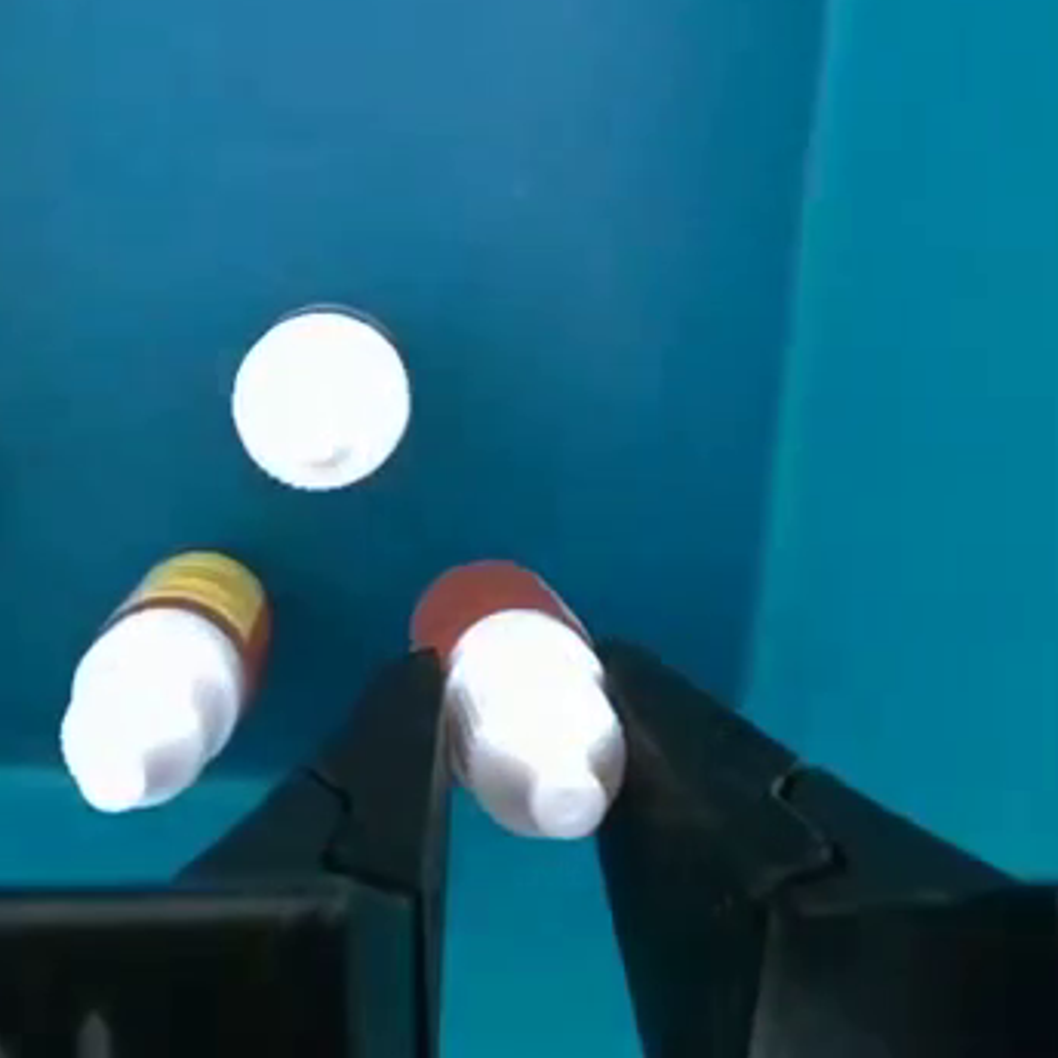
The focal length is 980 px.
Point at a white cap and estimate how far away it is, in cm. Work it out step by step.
Pixel: (324, 379)
Opposite edges: (235, 398), (407, 398)
Apparent span = 407 - 235 = 172 px
Actual span ≈ 1.8 cm
Depth = focal length * actual span / apparent span = 980 * 1.8 / 172 = 10.3 cm
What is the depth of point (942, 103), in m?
0.133
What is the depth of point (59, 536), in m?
0.139
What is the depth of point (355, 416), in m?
0.103
